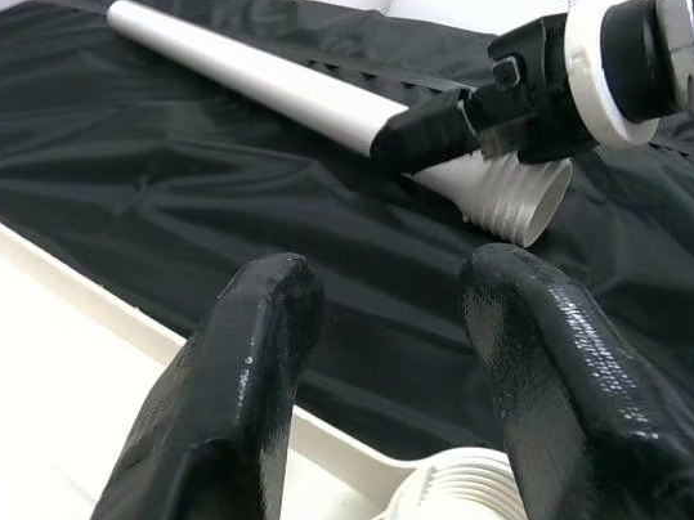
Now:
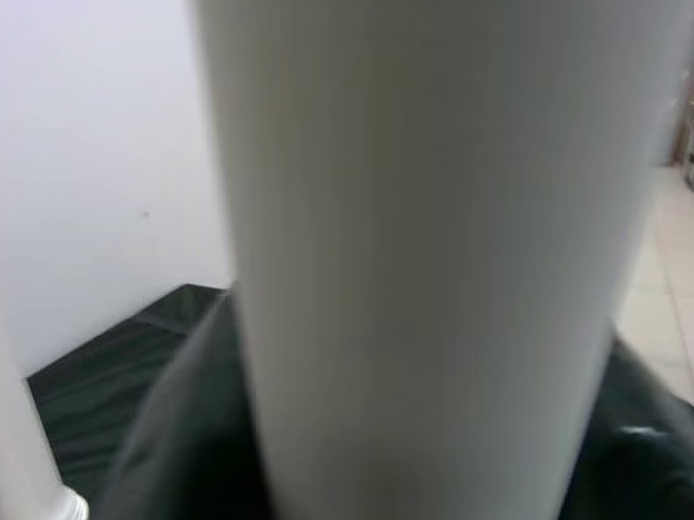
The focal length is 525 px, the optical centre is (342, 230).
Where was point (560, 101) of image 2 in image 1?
out of view
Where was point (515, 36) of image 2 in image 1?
out of view
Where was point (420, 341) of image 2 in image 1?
out of view
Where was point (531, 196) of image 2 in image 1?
out of view
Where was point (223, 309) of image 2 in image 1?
on the gripper
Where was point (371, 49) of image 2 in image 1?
out of view
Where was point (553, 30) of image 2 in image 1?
out of view
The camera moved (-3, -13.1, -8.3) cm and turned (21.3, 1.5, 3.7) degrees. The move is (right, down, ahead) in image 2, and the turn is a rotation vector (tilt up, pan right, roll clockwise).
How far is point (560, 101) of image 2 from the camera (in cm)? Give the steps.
In image 1: out of view, so can't triangulate
Depth ≈ 4.8 cm
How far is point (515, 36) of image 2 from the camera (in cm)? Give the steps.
In image 1: out of view, so can't triangulate
Depth ≈ 4.6 cm
